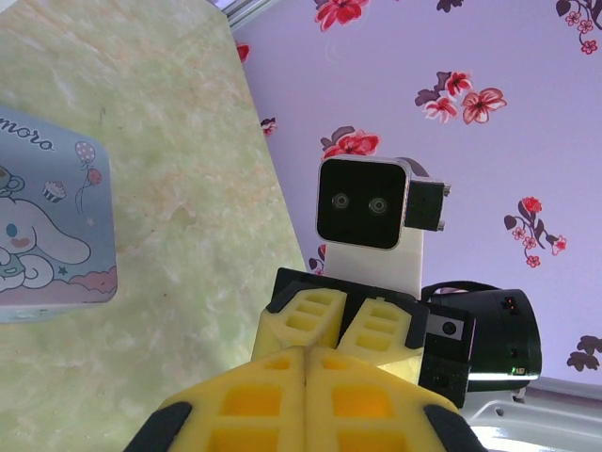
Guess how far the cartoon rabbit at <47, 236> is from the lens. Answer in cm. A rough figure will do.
23
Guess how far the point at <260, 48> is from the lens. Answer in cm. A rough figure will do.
79
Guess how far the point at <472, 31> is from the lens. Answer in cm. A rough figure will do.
62
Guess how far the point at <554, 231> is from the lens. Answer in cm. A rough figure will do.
60
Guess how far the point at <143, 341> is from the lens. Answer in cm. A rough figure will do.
35
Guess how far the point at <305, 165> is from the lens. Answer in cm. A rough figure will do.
77
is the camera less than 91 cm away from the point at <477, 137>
Yes.
